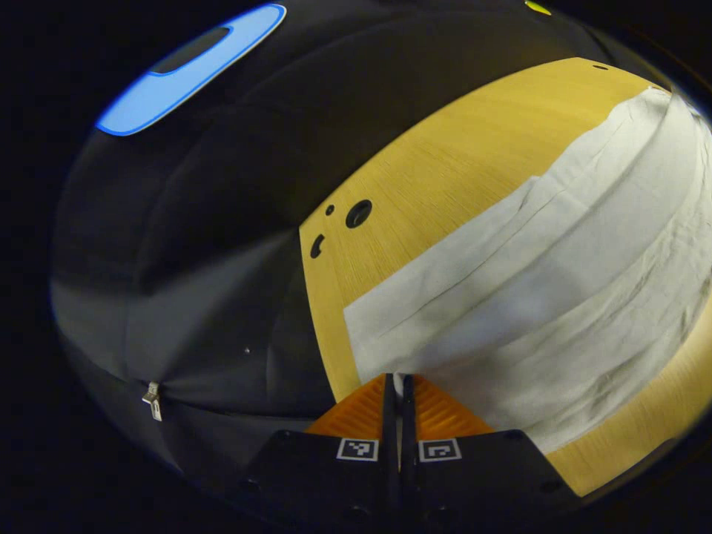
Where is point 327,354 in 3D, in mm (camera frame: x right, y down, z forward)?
(-41, 127, 287)

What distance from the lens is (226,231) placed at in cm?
44.8

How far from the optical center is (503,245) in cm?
17.5

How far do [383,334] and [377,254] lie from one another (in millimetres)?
121

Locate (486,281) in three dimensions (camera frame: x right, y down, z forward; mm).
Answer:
(109, 14, 177)

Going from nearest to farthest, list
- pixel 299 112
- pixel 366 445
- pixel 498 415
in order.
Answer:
pixel 366 445, pixel 498 415, pixel 299 112

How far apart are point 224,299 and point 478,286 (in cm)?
51.1

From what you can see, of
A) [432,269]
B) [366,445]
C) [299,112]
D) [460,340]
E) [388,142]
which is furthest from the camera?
[388,142]

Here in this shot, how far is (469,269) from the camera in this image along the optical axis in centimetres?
19.2

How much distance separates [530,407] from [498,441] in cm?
8.5

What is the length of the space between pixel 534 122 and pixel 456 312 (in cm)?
31.1

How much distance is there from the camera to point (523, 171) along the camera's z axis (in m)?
0.189

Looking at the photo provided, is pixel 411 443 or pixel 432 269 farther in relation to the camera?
pixel 432 269

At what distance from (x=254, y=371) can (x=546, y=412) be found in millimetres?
521

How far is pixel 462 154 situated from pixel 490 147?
1.69 inches

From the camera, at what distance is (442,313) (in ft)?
0.634

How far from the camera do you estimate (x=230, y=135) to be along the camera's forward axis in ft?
0.926

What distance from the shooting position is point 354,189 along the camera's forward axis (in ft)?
1.436

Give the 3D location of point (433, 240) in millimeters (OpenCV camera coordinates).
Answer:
(82, -33, 243)

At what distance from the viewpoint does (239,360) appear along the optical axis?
0.446 m

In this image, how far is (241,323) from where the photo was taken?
18.84 inches

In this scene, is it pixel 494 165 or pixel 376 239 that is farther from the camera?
pixel 376 239

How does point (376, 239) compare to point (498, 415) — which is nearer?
point (498, 415)
